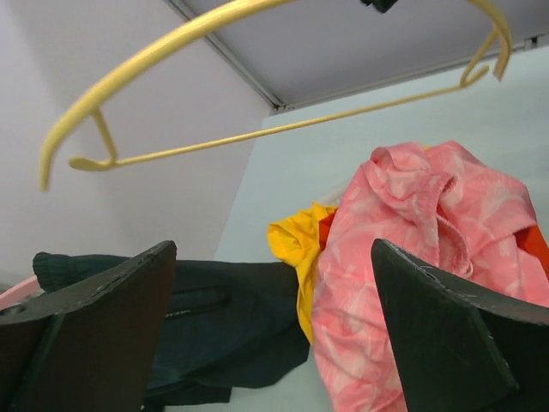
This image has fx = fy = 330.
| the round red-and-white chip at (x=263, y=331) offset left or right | Not in the image |
